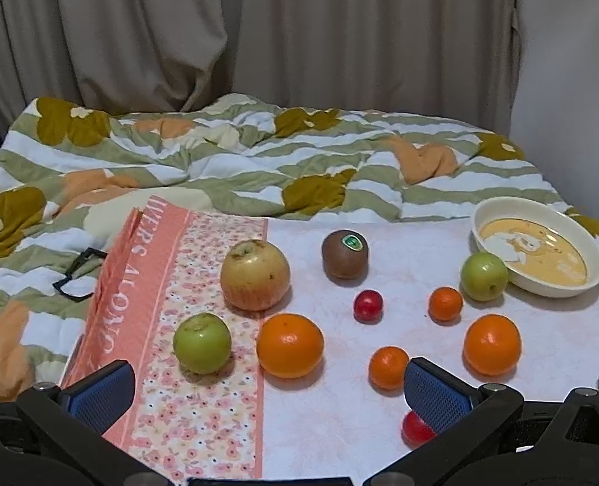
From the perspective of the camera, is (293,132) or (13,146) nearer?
(13,146)

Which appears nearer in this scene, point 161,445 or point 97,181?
point 161,445

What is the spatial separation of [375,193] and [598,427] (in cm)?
84.5

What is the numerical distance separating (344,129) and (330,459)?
3.710ft

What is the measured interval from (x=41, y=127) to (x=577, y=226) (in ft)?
4.228

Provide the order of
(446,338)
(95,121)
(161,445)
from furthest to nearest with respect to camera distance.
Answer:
(95,121), (446,338), (161,445)

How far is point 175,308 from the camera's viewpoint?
42.3 cm

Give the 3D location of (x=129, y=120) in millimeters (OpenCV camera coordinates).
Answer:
(-548, -409, 1256)

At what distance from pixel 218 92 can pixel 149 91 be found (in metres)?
0.261

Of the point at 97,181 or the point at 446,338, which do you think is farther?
the point at 97,181

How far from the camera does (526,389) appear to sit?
0.338 meters

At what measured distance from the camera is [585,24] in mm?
914

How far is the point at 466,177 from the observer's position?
1062 millimetres

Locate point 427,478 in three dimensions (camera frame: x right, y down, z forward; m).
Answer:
(0.023, 0.041, 0.063)

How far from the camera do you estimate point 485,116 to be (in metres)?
1.577

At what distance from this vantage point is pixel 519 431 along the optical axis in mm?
88

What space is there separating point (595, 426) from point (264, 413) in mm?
287

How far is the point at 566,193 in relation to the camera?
1.169 m

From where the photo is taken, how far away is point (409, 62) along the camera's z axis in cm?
148.3

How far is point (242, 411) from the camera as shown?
327mm

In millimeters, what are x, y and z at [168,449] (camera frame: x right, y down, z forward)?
(-103, 164, 293)

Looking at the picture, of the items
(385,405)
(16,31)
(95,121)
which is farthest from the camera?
(16,31)

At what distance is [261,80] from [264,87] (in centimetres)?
3.3
